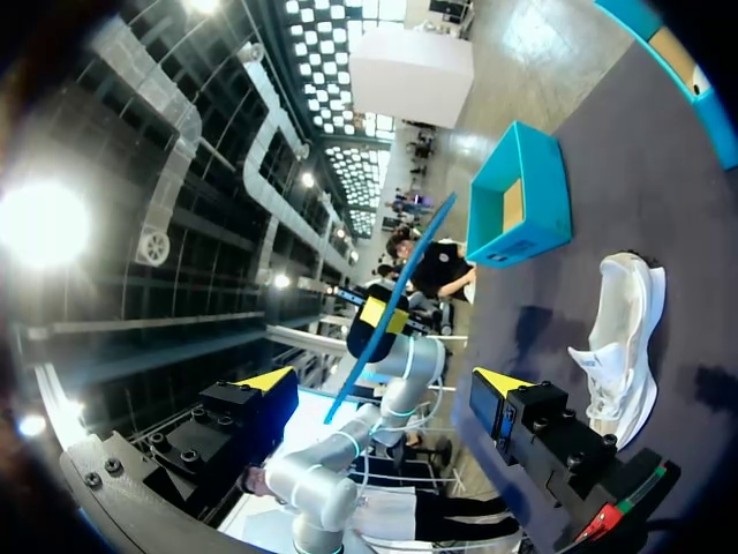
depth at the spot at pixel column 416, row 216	24 ft
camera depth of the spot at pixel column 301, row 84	16 ft
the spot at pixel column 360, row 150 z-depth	24 ft
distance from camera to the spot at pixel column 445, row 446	8 ft
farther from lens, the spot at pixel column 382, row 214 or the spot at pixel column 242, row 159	The spot at pixel column 382, row 214
